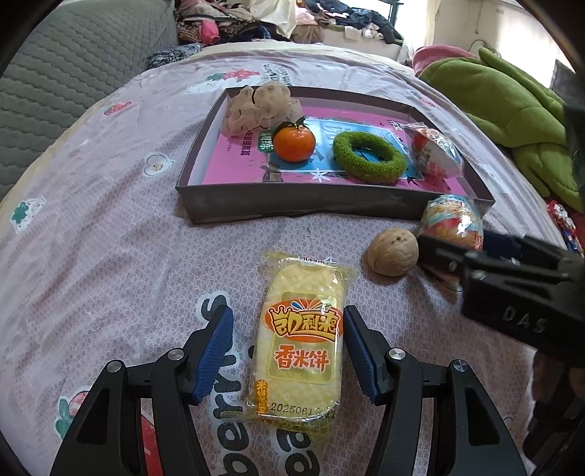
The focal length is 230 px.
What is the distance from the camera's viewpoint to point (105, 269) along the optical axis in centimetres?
12.5

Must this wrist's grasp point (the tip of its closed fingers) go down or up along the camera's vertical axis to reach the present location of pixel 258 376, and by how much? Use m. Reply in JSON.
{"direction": "down", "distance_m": 0.018}

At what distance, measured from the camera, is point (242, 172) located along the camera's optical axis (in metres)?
0.190

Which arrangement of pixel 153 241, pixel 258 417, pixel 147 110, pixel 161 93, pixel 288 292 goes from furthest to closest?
pixel 161 93
pixel 147 110
pixel 153 241
pixel 288 292
pixel 258 417

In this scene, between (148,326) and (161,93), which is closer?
(148,326)

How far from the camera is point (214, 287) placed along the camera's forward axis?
0.130 meters

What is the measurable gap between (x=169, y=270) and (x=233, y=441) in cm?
11.0

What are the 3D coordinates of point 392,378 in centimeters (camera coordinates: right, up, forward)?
(3.7, -4.6, 6.6)

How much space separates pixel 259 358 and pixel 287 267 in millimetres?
48

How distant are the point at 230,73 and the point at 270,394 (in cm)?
55.5

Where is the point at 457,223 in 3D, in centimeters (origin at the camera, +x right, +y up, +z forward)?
(10.9, 1.8, 11.6)

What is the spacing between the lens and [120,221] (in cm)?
14.9

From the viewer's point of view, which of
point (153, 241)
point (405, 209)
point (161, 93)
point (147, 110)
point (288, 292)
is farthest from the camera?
point (161, 93)

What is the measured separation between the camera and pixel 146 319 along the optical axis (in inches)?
4.43

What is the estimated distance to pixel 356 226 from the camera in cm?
15.9

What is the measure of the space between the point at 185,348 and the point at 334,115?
0.312 m

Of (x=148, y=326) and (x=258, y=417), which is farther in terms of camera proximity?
(x=148, y=326)

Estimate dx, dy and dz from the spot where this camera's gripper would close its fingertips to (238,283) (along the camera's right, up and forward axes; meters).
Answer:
(-0.030, 0.015, 0.002)

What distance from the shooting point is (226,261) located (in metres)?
0.141

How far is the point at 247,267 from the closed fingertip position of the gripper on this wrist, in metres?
0.036

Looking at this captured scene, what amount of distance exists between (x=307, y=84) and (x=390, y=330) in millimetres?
440

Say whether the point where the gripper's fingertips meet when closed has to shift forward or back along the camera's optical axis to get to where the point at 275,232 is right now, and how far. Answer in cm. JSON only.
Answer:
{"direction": "forward", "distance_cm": 2.3}

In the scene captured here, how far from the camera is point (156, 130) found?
23.2 cm

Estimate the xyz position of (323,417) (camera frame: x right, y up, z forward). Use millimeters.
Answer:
(14, -68, 74)

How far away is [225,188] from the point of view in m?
0.141

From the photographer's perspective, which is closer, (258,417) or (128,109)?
(258,417)

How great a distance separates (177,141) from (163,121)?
0.278ft
